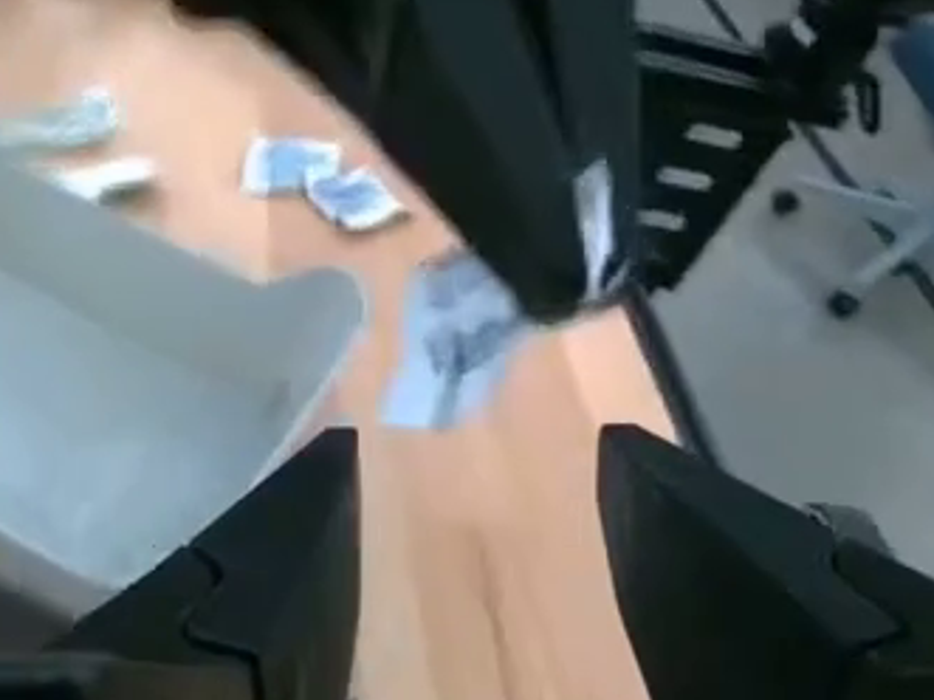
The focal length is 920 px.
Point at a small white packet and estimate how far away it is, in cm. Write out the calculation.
Position in the image: (289, 162)
Endpoints: (244, 167), (337, 167)
Size in the image = 337 - 244 = 93 px
True size ≈ 4.8 cm
Distance from the camera = focal length * true size / size in the image = 920 * 4.8 / 93 = 47.5 cm
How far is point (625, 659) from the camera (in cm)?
32.2
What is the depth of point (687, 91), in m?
0.676
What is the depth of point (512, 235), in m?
0.099
